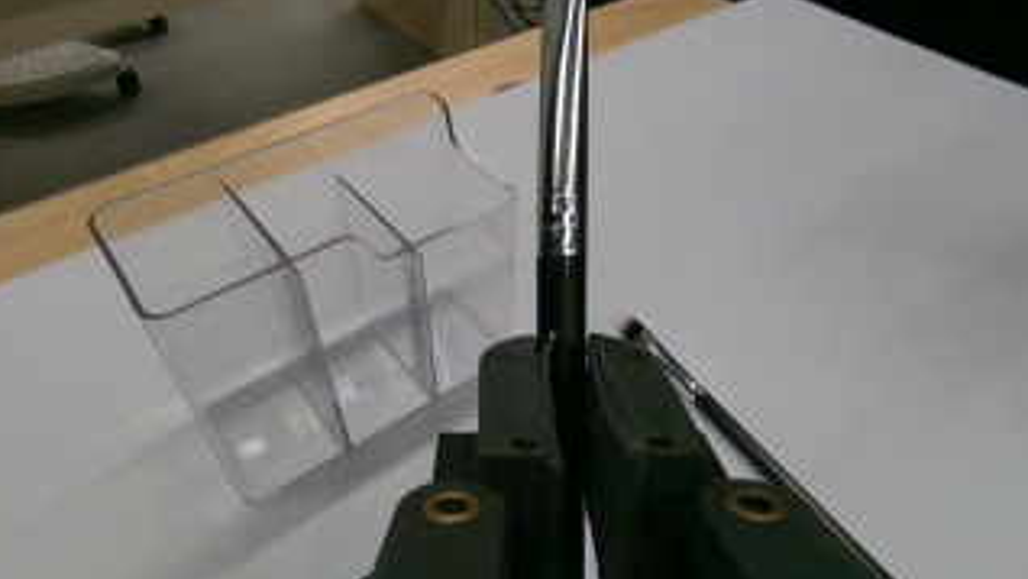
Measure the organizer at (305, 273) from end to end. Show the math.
True span ~ 12.9 cm
Opposite edges: (166, 363), (512, 186)
Span in the image = sqrt((512 - 166)**2 + (363 - 186)**2) = 389 px
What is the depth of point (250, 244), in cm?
24.2
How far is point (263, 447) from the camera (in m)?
0.245
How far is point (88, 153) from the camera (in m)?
1.539
